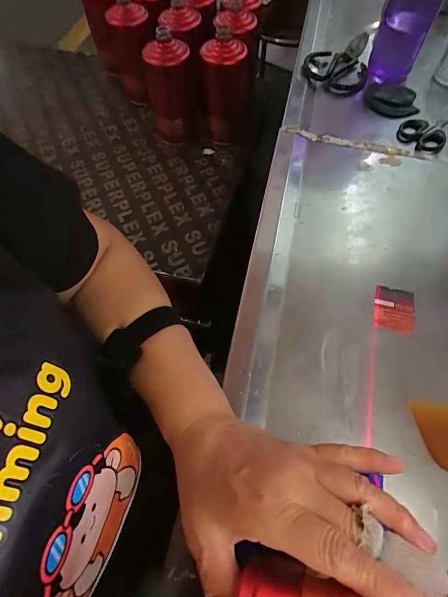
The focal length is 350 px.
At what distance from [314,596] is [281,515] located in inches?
1.55

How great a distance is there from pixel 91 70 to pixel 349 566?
3.168ft

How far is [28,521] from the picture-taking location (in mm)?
181

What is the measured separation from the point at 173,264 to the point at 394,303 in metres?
0.340

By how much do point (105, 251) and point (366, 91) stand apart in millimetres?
463

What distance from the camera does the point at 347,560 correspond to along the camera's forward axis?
173 mm

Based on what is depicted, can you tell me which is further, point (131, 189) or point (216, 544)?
point (131, 189)

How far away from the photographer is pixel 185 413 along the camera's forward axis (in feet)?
0.822

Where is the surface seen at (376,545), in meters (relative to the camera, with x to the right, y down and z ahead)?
(0.081, 0.131, 0.186)

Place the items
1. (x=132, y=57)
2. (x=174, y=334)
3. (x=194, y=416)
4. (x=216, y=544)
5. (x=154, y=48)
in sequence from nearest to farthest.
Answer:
(x=216, y=544), (x=194, y=416), (x=174, y=334), (x=154, y=48), (x=132, y=57)

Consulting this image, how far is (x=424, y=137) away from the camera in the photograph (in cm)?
48.5

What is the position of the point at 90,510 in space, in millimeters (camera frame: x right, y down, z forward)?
(-85, 136, 225)

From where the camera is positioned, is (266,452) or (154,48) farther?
(154,48)

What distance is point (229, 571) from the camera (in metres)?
0.192

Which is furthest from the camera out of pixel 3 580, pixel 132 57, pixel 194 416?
pixel 132 57

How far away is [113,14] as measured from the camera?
61.1 cm

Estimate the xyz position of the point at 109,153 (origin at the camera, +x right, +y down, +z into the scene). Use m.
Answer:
(-0.223, -0.282, 0.682)

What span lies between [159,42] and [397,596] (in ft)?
2.255

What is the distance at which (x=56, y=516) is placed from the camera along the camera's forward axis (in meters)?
0.195

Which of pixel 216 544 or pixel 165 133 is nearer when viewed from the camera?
pixel 216 544

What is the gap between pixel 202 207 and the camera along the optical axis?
2.089 feet

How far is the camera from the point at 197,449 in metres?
0.226

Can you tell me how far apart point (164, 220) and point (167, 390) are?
1.368 feet
